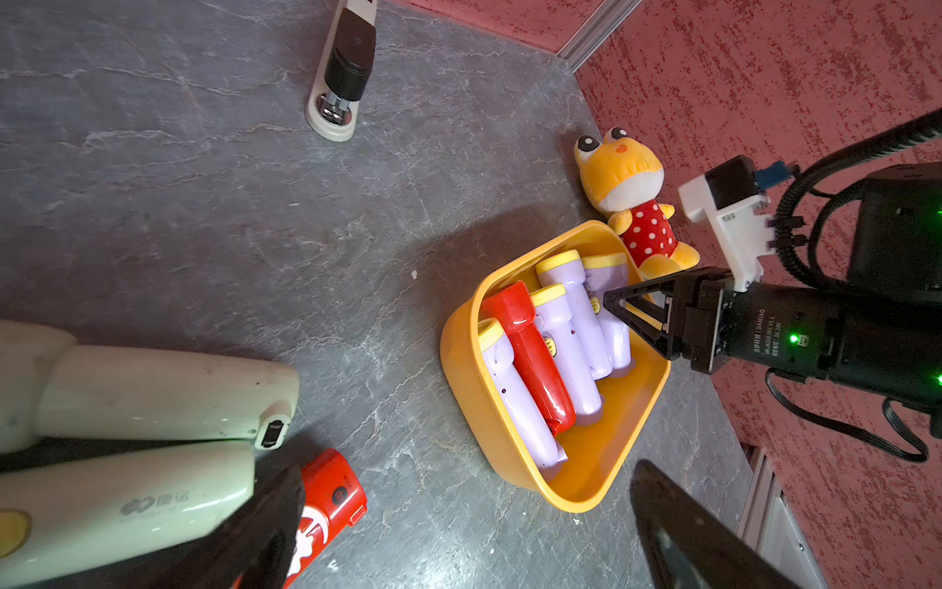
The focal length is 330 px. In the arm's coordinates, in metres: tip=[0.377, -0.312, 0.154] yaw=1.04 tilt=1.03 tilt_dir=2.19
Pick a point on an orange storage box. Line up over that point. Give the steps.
Orange storage box: at (596, 446)
Going straight down, the gripper lands at: (352, 468)
Gap right in the picture ≈ 0.195 m
Gap up in the picture ≈ 0.011 m
Picture right, in the arm's axes = (cos(yaw), sin(yaw)) = (cos(1.04), sin(1.04)) = (0.506, 0.862)
Picture up, in the arm's axes = (-sin(yaw), cos(yaw)) = (-0.862, 0.506)
Move = gap right × picture right + gap up × picture up = 0.195 × (0.506, 0.862) + 0.011 × (-0.862, 0.506) = (0.089, 0.174) m
New position = tip + move = (0.377, -0.312) + (0.089, 0.174) = (0.466, -0.138) m
Length of the move = √(0.089² + 0.174²) = 0.195 m
Lined up before the move (within 0.02 m)? 0.195 ≥ 0.02, so no
